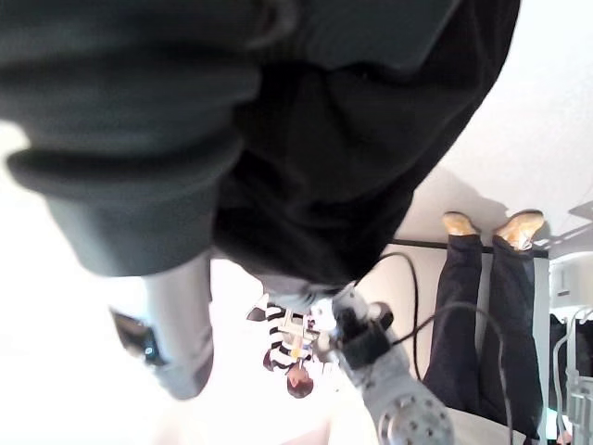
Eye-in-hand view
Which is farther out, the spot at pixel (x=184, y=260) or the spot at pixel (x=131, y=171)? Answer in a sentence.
The farther one is the spot at pixel (x=184, y=260).
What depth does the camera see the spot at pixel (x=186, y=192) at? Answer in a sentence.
The camera is 3.3 inches from the spot at pixel (x=186, y=192).
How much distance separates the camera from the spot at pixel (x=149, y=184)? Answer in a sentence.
Its depth is about 3.0 inches.
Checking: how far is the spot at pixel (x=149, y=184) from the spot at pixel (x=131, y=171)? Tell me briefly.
Around 0.2 inches, point to point.
